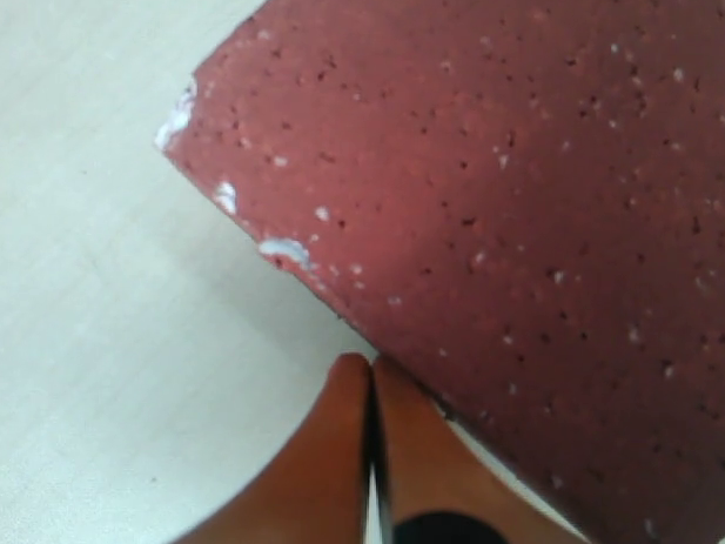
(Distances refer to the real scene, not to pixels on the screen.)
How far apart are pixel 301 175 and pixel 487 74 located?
0.04 metres

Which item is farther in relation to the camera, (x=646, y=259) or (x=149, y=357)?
(x=149, y=357)

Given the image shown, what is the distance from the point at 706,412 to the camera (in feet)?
0.33

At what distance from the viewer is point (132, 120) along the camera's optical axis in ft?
0.46

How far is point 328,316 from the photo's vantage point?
0.15 m

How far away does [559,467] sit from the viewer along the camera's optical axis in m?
0.10

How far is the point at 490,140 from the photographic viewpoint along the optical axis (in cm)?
10.1

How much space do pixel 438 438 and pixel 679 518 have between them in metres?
0.05

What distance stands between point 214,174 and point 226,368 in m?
0.06

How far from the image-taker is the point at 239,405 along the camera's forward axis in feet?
0.47

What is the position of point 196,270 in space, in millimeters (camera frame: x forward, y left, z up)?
(143, 41, 0)

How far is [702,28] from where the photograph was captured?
0.10m

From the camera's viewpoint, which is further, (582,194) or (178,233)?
(178,233)

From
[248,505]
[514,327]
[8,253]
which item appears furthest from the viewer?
[8,253]

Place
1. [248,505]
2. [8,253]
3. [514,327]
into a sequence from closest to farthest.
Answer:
[248,505] < [514,327] < [8,253]

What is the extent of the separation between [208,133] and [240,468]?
8.4 centimetres

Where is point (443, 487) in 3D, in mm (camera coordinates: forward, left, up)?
(72, -10, -26)

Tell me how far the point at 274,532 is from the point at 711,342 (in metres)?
0.08

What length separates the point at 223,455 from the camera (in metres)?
0.14

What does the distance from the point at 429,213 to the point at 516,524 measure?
52 mm

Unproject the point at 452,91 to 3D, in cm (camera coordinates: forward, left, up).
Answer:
(10.1, -1.6, 3.2)

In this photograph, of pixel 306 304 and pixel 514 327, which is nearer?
pixel 514 327

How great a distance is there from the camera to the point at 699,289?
0.10 metres
